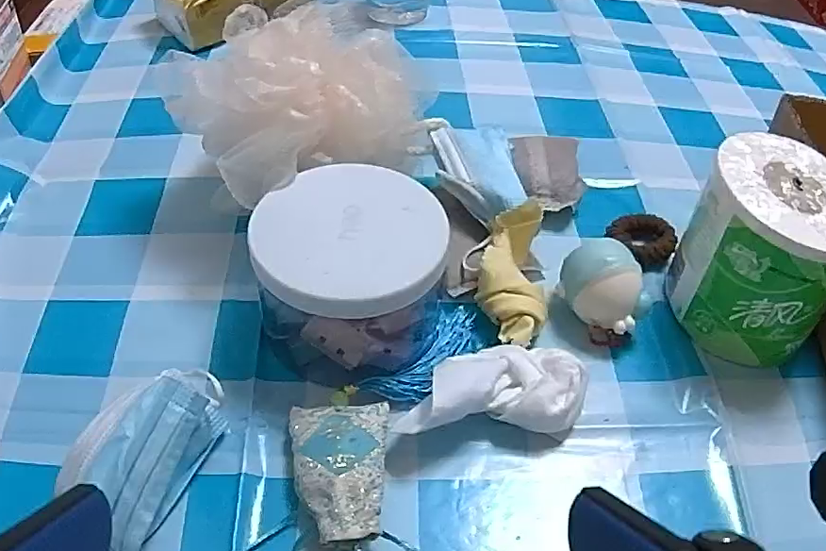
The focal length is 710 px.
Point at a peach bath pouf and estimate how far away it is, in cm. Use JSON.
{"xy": [297, 93], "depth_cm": 35.7}
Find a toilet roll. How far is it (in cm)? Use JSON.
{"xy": [765, 249], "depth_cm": 30.5}
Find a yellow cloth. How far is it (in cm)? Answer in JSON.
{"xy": [514, 280], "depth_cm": 37.4}
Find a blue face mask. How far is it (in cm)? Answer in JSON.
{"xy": [152, 446], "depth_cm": 30.3}
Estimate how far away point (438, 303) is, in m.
0.38
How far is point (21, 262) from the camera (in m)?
0.43
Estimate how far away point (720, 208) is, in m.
0.33
